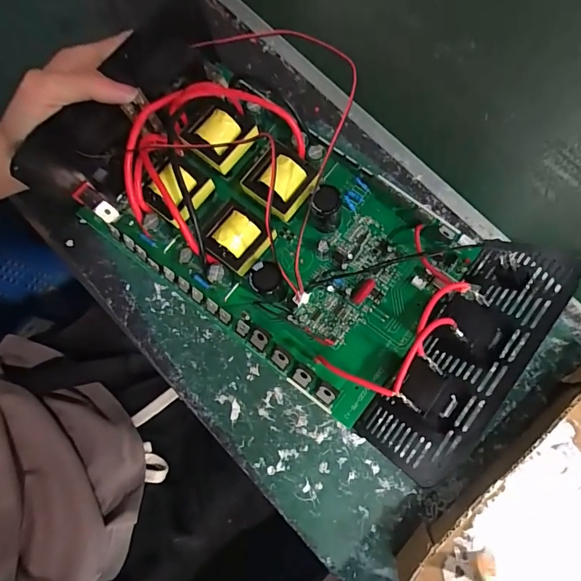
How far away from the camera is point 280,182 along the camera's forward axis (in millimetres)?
311

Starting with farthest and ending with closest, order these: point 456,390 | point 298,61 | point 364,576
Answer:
point 298,61 → point 364,576 → point 456,390

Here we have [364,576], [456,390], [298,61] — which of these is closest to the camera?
[456,390]

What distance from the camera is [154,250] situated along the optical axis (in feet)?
1.141

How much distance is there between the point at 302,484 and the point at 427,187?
0.269 m

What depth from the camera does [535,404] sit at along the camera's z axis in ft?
0.959

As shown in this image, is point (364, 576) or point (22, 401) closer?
point (364, 576)

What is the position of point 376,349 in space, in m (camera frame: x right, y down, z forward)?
(0.070, 0.047, 0.312)

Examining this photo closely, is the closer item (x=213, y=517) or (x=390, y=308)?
(x=390, y=308)

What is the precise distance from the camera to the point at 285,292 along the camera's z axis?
1.064ft

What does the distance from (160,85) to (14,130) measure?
0.104 metres

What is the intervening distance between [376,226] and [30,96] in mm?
248

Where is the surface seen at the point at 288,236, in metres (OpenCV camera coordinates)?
(0.001, -0.045, 0.338)

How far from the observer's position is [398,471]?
0.293m

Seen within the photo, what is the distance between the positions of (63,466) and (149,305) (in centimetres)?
19.0

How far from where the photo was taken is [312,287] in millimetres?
324

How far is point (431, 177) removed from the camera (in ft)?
1.148

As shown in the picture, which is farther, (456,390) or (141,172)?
(141,172)

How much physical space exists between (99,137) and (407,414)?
0.303 metres

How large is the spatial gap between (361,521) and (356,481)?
2.8 centimetres

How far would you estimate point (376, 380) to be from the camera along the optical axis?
30.6 cm

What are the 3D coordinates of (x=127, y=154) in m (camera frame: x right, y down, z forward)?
(-0.113, -0.096, 0.302)

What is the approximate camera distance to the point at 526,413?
29.0 cm
